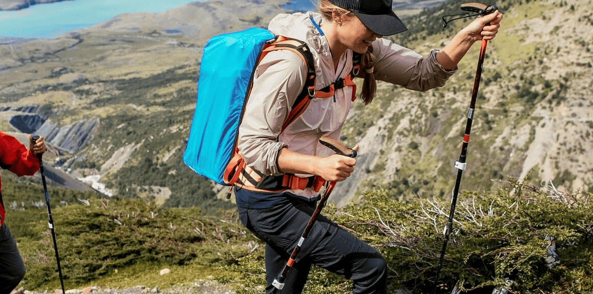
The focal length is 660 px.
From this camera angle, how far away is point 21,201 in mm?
30784

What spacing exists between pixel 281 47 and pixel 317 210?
1.10 metres

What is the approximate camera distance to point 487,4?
5.33 m

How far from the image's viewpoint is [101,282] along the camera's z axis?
11.6m

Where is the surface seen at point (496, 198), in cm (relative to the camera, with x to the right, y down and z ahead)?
(216, 56, 729)

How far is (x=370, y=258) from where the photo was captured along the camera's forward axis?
466 centimetres

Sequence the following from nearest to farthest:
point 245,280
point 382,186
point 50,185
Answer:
point 245,280
point 382,186
point 50,185

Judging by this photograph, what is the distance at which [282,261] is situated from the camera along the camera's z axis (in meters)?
4.90

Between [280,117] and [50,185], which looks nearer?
[280,117]

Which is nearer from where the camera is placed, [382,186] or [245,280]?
[245,280]

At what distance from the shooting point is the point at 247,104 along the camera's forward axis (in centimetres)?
410

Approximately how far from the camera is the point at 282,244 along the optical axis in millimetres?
4608

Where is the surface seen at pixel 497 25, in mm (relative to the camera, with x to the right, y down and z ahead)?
(1591, -965, 5352)

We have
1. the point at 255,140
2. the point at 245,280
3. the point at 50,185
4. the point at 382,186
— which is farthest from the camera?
the point at 50,185

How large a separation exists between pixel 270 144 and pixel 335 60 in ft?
2.69

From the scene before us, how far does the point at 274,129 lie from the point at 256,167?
0.84 feet

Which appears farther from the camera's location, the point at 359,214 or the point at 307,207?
the point at 359,214

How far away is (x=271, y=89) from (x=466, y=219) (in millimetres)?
3773

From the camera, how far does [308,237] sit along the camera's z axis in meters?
4.52

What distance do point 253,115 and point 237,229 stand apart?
921 cm

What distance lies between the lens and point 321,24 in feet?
14.4

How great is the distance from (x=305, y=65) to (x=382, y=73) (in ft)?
4.04

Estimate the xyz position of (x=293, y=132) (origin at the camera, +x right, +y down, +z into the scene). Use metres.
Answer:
(-0.03, -0.10, 4.32)
